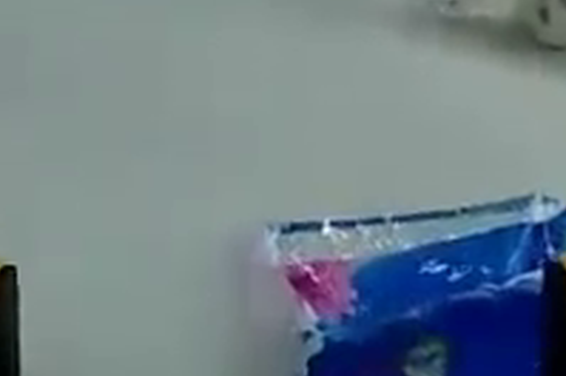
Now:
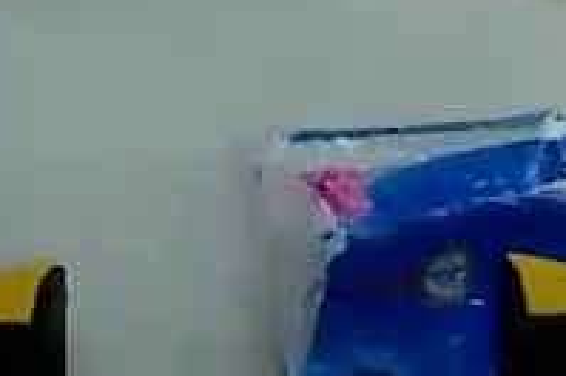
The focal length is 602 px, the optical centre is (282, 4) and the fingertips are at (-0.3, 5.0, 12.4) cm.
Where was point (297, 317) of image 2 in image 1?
out of view
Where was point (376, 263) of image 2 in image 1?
[356, 355]
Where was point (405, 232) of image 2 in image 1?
[381, 330]
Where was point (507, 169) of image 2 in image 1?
[490, 257]
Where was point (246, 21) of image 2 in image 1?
[237, 112]
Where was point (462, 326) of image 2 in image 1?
out of view
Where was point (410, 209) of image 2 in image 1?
[393, 301]
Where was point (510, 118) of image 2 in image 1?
[496, 203]
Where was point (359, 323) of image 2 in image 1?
out of view
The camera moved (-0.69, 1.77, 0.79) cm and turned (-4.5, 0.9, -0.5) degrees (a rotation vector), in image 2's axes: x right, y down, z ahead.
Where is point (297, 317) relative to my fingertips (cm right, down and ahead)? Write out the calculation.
In image 1: out of view, so can't triangulate
Depth by eye: about 14.5 cm
Right of the camera: about 0.4 cm
Down from the camera: about 8.3 cm
Offset = (right, down, depth) - fingertips = (0.4, 8.3, 14.5) - (-0.3, 5.0, 12.4) = (0.7, 3.3, 2.1) cm
If I closed now, would that point be between the fingertips? no
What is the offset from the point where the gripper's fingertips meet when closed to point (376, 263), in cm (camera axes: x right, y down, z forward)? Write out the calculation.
In image 1: (356, 355)
Lens distortion: noticeable, but triangulation still works here
Corrected for the turn = (356, 355) rotated by (4.5, -0.9, 0.5) degrees = (341, 294)
Disparity in x = 341 - 376 = -35 px
Pixels from centre = 341 - 282 = 59 px
Depth = (focal length * move right - pixels from centre * move ahead) / disparity = (602 * (-0.69) - 59 * 0.79) / (-35) = (-415.38 - 46.61) / (-35) = -461.99 / (-35) = 13.2 cm
Right of the camera: about 2.2 cm
Down from the camera: about 6.1 cm
Offset = (right, down, depth) - fingertips = (2.2, 6.1, 13.2) - (-0.3, 5.0, 12.4) = (2.5, 1.1, 0.8) cm
If I closed now, would that point be between the fingertips? maybe
